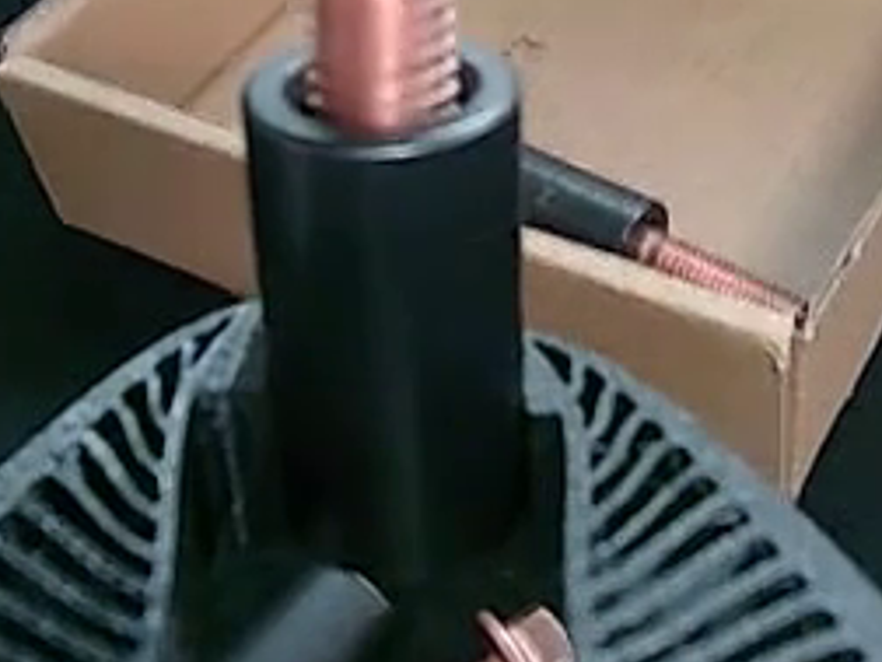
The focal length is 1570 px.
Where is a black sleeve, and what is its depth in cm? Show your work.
Location: (376, 271)
Edge pixels: (266, 333), (521, 319)
Size in pixels = sqrt((521 - 266)^2 + (333 - 319)^2) = 255 px
Real size ≈ 1.9 cm
Distance from the camera = focal length * real size / size in pixels = 1570 * 1.9 / 255 = 11.7 cm
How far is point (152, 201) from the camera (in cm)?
29.6
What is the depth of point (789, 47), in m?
0.37
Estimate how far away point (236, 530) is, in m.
0.12
